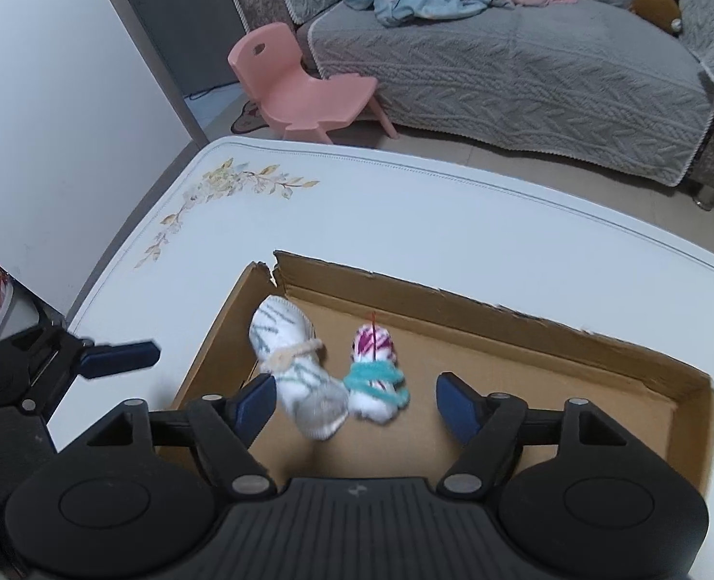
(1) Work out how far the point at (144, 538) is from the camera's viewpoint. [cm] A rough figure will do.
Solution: 4
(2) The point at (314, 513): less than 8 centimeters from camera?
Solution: Yes
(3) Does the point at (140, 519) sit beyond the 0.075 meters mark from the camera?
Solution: No
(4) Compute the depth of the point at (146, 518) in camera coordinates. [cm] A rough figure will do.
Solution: 4
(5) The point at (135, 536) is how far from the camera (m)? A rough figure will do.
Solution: 0.04
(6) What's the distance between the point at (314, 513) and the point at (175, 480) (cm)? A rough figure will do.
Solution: 3
